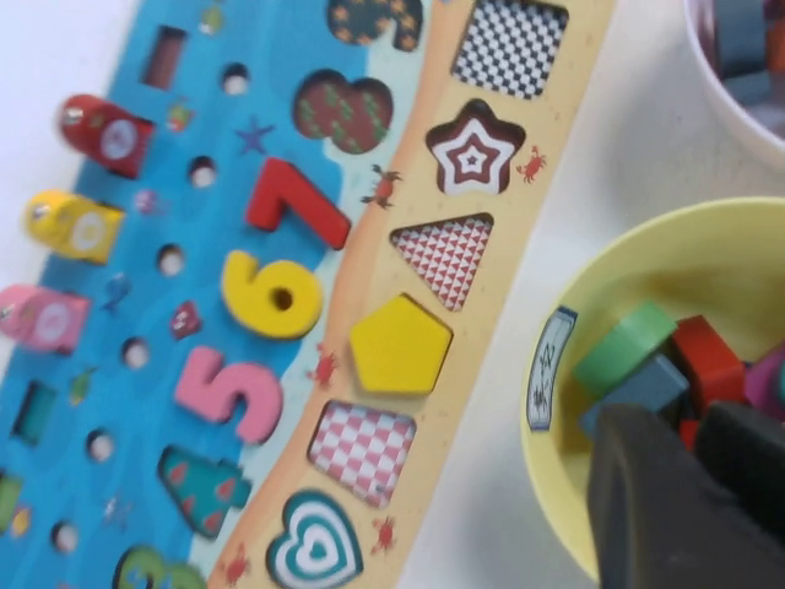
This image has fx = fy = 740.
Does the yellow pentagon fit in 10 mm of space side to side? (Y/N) N
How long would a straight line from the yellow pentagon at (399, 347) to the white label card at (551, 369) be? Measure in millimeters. 55
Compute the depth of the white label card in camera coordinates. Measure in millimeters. 227
